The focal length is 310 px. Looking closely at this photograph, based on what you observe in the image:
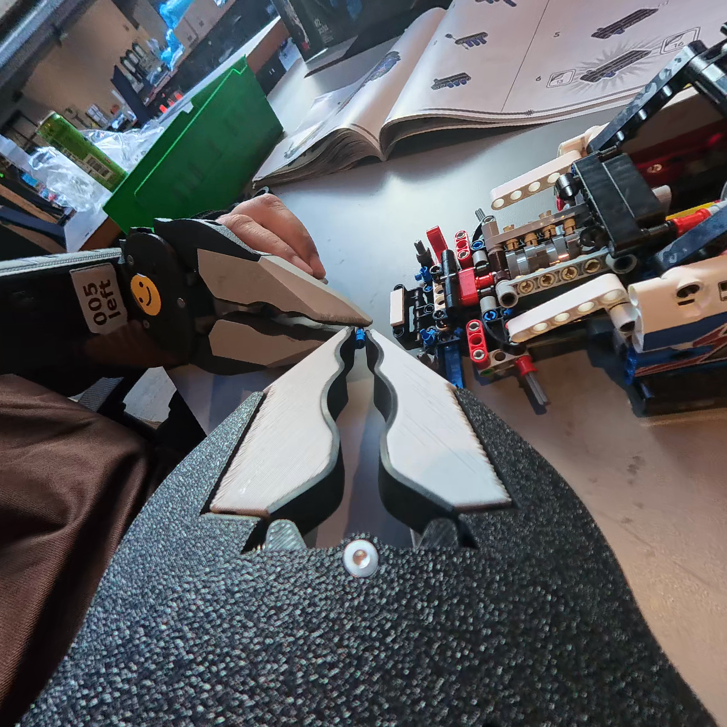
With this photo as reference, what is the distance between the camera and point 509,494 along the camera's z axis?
2.61 inches

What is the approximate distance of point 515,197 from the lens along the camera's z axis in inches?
5.96

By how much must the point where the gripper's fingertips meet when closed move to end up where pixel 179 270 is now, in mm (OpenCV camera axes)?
(-103, -38, 19)

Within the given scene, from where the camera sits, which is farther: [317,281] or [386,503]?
[317,281]

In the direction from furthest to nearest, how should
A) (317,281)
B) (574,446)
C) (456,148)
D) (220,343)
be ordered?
1. (456,148)
2. (220,343)
3. (317,281)
4. (574,446)

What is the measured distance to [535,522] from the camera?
0.201 ft

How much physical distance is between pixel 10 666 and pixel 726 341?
364mm

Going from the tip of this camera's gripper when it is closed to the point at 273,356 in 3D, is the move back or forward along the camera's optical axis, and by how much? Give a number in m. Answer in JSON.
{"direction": "forward", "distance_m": 0.019}

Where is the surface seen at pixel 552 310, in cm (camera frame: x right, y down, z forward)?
(7.2, -2.0, 11.7)

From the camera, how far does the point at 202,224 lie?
0.159 meters

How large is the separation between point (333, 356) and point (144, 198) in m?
0.464

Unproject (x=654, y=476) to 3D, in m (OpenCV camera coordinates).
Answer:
(0.106, 0.041, 0.112)

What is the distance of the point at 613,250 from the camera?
106 millimetres

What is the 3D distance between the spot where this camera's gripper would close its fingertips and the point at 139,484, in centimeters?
26.1

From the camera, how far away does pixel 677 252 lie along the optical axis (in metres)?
0.095

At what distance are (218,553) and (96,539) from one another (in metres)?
0.263

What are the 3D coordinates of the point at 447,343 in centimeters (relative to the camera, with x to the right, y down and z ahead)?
(4.4, -1.1, 16.1)

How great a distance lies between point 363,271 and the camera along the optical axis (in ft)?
0.826

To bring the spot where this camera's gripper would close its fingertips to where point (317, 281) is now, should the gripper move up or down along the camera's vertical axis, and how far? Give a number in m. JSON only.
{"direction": "up", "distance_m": 0.029}

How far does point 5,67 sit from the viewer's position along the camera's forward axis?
399.1cm

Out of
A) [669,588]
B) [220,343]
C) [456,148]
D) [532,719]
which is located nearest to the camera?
[532,719]

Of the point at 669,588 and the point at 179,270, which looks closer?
the point at 669,588

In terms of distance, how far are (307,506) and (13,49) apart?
7177 mm

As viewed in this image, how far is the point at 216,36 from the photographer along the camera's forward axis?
2620 mm

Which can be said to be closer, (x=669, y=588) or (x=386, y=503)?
(x=386, y=503)

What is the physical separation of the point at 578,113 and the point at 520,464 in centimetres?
26.2

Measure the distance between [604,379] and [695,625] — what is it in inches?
3.28
